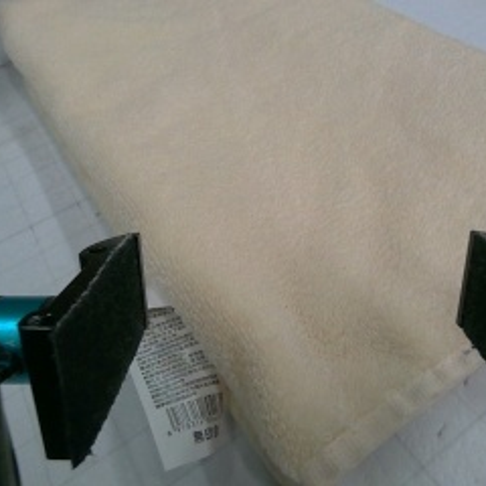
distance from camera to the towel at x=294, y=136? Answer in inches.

about 8.1 in

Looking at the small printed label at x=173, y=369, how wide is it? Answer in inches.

about 0.9 in

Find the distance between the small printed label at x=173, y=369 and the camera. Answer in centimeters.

about 14.0 cm

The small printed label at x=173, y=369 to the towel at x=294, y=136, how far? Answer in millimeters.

about 120 mm

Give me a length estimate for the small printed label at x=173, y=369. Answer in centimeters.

about 5.1 cm

